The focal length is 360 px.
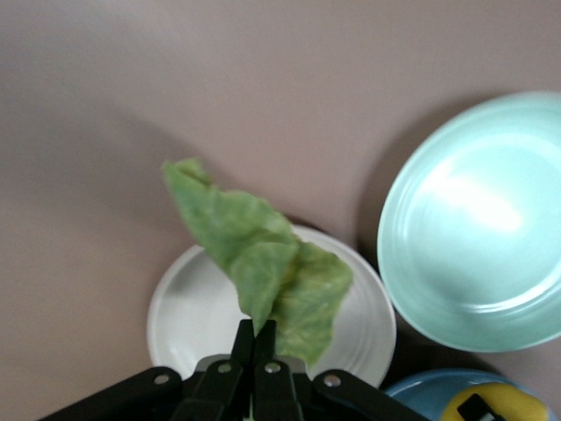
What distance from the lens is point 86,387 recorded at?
1.082 feet

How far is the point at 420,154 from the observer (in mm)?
251

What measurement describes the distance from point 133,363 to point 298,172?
22.9cm

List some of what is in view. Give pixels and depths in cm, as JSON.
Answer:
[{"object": "blue plate", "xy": [417, 394], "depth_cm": 30.2}, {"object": "lettuce", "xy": [258, 269], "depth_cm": 14.8}, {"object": "beige plate", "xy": [189, 314], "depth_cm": 29.6}, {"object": "green plate", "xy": [485, 222], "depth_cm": 28.2}]

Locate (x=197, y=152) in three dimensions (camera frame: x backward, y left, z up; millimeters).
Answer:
(-276, 64, 44)

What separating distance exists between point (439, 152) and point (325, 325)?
164 mm

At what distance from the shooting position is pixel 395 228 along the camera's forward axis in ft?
0.89

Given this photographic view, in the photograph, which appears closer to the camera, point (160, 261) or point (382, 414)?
point (382, 414)

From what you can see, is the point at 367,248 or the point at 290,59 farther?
the point at 367,248

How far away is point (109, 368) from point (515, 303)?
0.36 meters

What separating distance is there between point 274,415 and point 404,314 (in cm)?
21.4

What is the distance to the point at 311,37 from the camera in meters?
0.26

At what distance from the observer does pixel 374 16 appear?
25.2 cm

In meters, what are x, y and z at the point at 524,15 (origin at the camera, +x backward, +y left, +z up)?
(-0.252, -0.171, 0.137)

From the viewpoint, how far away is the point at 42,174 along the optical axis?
28.0 cm

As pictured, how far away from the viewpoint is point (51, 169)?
0.28 meters

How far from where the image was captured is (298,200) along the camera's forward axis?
11.20 inches

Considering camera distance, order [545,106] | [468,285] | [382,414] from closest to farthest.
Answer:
1. [382,414]
2. [545,106]
3. [468,285]
